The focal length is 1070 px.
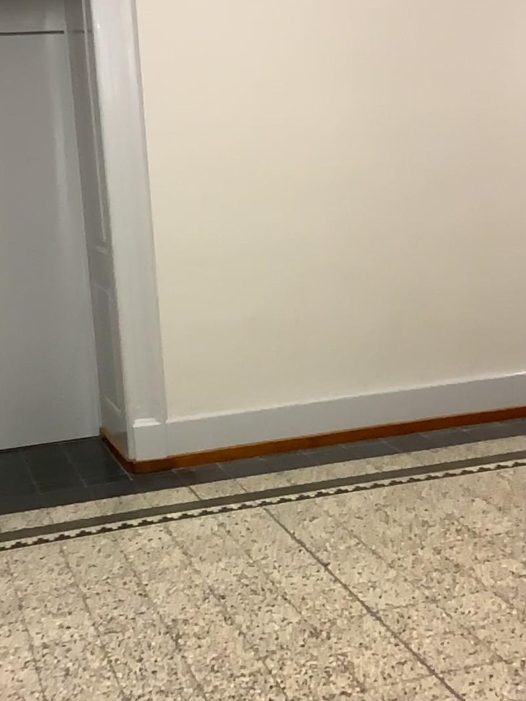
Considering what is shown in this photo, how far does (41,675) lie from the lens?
297 centimetres

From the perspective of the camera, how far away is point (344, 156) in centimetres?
483

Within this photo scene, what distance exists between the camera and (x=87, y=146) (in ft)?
16.0

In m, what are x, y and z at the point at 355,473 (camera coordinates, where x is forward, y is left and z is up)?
(4.59, -0.39, -0.53)

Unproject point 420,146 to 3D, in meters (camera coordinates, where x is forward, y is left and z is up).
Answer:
(4.94, -0.72, 0.93)

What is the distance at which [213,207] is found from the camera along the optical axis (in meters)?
4.69

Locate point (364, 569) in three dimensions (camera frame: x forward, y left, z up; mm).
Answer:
(3579, -337, -728)

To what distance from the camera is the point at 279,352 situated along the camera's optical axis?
4.89 meters

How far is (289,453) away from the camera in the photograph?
194 inches

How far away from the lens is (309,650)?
305 centimetres

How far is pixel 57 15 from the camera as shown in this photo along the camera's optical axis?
485 cm

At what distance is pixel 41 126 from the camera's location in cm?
494
